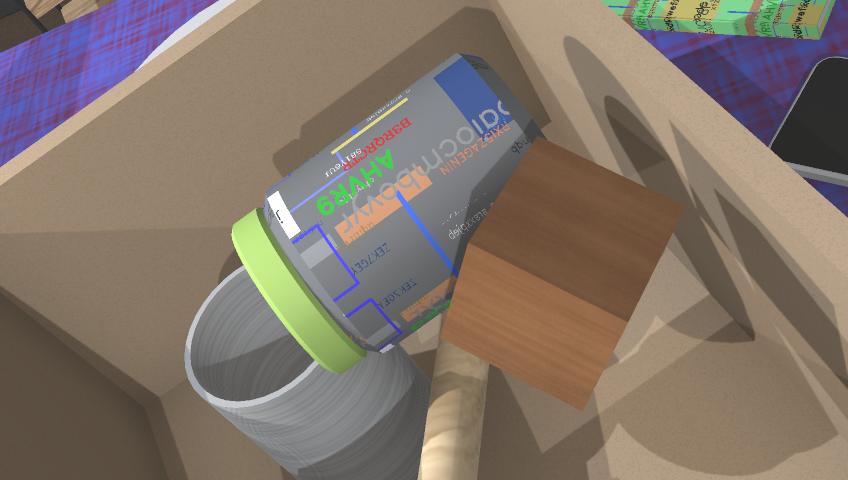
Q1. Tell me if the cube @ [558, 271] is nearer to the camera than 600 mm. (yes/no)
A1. Yes.

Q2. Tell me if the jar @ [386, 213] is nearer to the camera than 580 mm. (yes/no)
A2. Yes.

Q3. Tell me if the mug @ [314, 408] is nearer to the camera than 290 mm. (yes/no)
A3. No.

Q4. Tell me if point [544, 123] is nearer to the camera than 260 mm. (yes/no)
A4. No.

